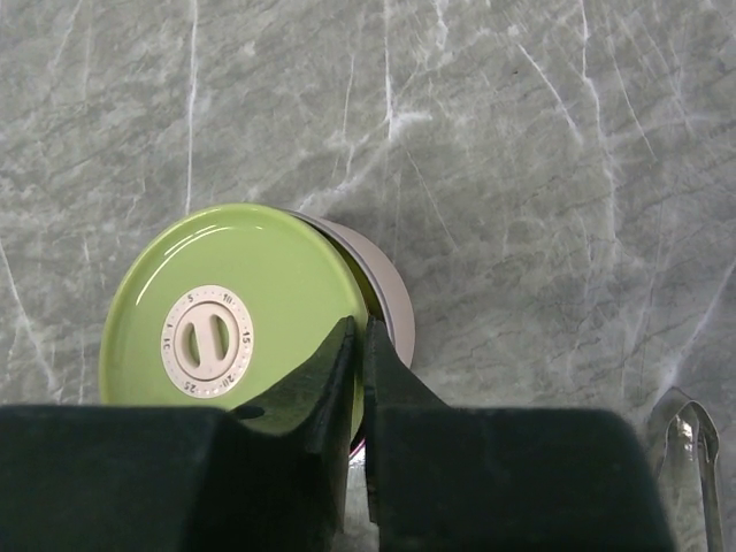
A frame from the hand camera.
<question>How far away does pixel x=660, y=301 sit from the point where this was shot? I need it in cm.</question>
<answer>20 cm.</answer>
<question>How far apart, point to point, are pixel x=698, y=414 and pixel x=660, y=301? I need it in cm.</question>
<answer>5 cm.</answer>
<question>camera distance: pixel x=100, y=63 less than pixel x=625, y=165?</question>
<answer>No.</answer>
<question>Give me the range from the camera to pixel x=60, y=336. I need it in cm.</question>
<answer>29 cm.</answer>
